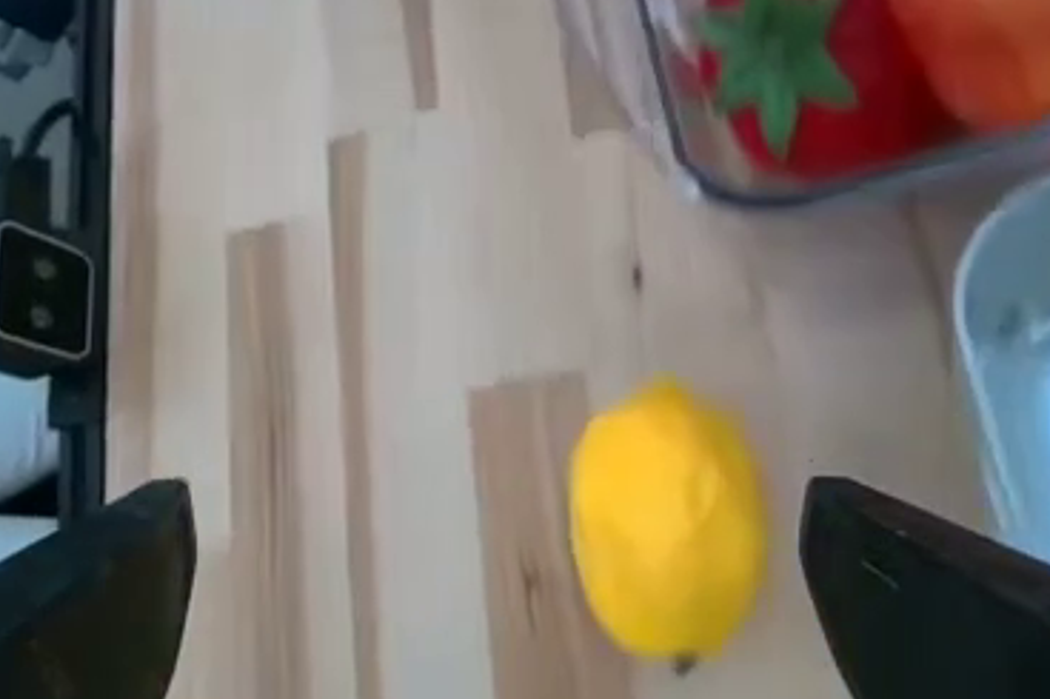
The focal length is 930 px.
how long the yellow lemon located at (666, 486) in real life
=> Roughly 6.8 centimetres
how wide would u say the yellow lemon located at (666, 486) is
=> Roughly 4.4 centimetres
